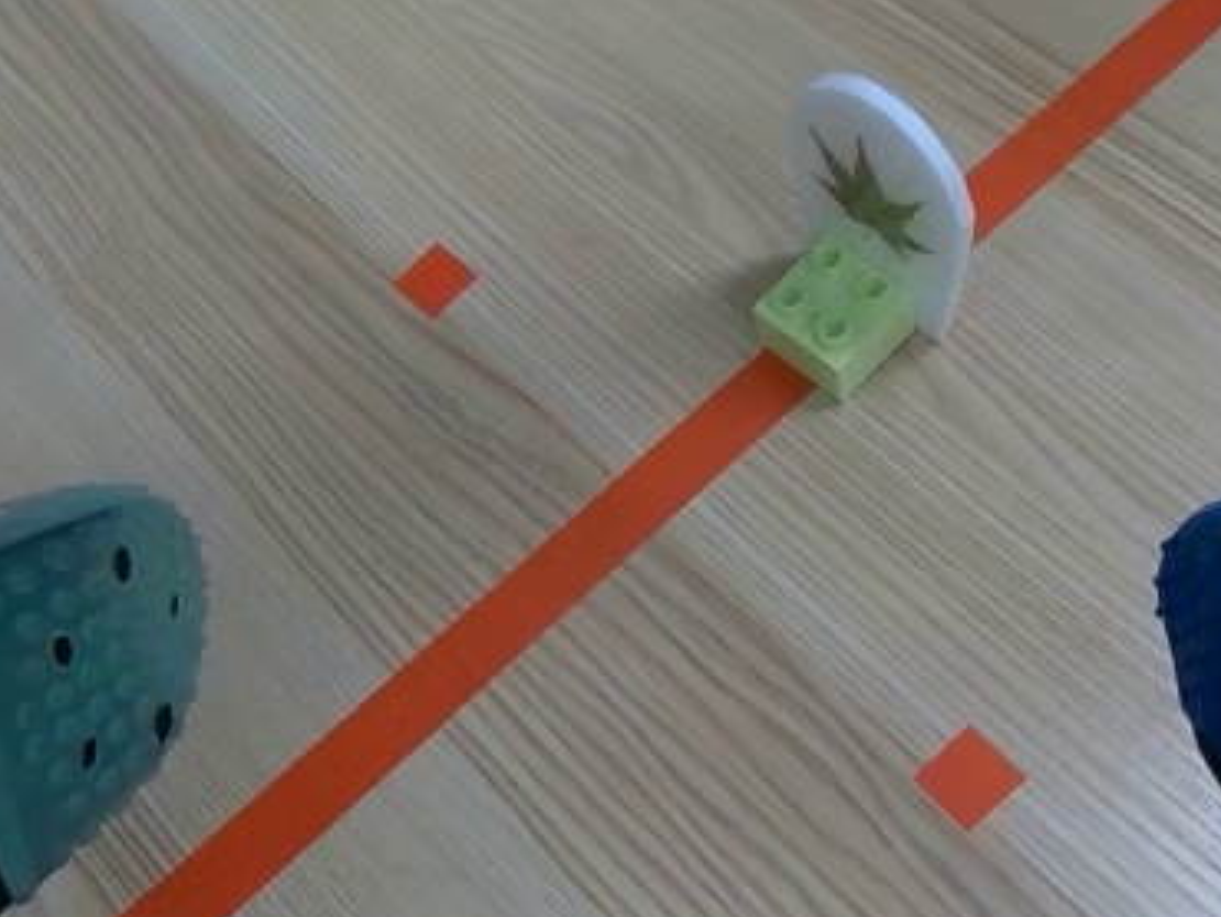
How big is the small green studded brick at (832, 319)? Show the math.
Real span ≈ 3.5 cm
Endpoints: (792, 362), (881, 269)
Span in the image = sqrt((881 - 792)^2 + (362 - 269)^2) = 129 px
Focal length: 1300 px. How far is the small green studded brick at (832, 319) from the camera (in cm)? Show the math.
Depth = focal length * real span / span in the image = 1300 * 3.5 / 129 = 35.3 cm
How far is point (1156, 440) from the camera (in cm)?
35.3
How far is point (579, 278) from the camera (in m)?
0.390
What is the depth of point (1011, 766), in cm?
31.8
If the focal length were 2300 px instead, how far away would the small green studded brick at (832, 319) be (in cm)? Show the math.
Depth = focal length * real span / span in the image = 2300 * 3.5 / 129 = 62.4 cm
